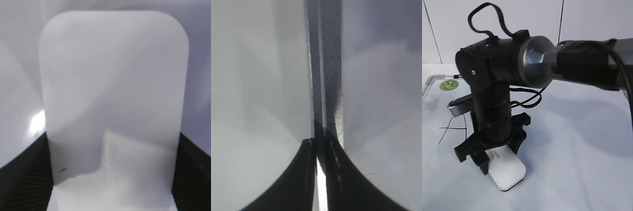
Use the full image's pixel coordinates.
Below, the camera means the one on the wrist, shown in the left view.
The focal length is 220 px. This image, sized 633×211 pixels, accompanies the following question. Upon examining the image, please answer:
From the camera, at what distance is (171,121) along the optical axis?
0.316 feet

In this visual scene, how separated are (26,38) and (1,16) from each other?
0.054 ft

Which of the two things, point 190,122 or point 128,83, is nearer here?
point 128,83

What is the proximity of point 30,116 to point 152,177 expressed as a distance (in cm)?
8.4

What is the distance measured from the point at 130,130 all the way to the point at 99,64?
3.3 cm

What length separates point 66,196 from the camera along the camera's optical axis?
0.111m

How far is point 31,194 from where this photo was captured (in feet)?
0.269

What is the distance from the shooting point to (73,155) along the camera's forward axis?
0.341 feet

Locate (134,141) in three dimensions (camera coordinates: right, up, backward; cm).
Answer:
(1.3, -1.7, -10.0)

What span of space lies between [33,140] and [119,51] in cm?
9.3

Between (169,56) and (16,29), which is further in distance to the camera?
(16,29)

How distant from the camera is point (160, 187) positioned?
10.7 centimetres

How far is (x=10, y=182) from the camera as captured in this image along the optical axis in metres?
0.073

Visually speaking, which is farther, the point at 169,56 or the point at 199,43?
the point at 199,43

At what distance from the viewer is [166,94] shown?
92 millimetres

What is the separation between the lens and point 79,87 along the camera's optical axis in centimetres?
9.3

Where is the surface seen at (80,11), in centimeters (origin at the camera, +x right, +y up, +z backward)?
(-1.0, 3.7, -8.5)
